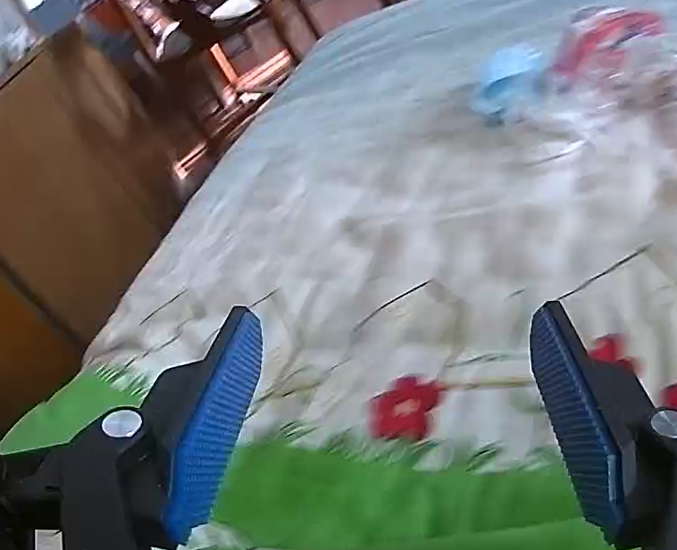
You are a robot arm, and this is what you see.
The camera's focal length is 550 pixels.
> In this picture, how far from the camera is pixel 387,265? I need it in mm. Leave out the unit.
264
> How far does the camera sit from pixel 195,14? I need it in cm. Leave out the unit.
136.3
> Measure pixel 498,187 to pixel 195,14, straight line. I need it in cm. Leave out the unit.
137.7
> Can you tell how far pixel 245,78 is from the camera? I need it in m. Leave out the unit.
2.313
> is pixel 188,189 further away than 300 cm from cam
No
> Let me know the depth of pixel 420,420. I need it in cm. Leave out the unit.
19.7
